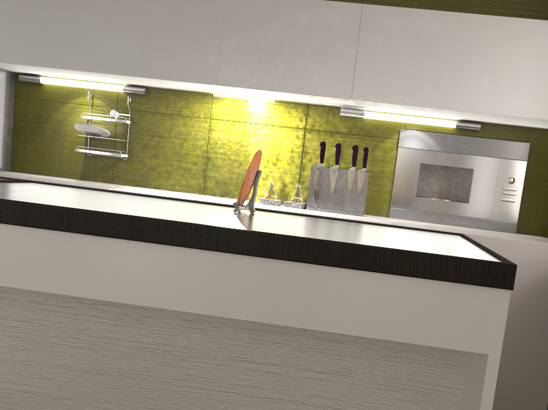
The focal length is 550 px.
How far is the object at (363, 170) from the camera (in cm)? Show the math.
Edge pixels: (364, 147), (359, 192)
Real size ≈ 22.8 cm
Size in pixels = √((364 − 359)² + (192 − 147)²) = 45 px
Distance = focal length × real size ÷ size in pixels = 550 × 22.8 ÷ 45 = 278.7 cm
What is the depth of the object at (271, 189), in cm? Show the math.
Edge pixels: (271, 180), (271, 199)
Real size ≈ 9.9 cm
Size in pixels = 199 − 180 = 19 px
Distance = focal length × real size ÷ size in pixels = 550 × 9.9 ÷ 19 = 286.6 cm
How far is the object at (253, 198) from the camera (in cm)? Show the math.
Edge pixels: (259, 170), (251, 213)
Real size ≈ 13.4 cm
Size in pixels = √((259 − 251)² + (213 − 170)²) = 44 px
Distance = focal length × real size ÷ size in pixels = 550 × 13.4 ÷ 44 = 167.5 cm
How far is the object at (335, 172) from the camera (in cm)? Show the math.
Edge pixels: (338, 143), (331, 193)
Real size ≈ 25.5 cm
Size in pixels = √((338 − 331)² + (193 − 143)²) = 50 px
Distance = focal length × real size ÷ size in pixels = 550 × 25.5 ÷ 50 = 280.5 cm
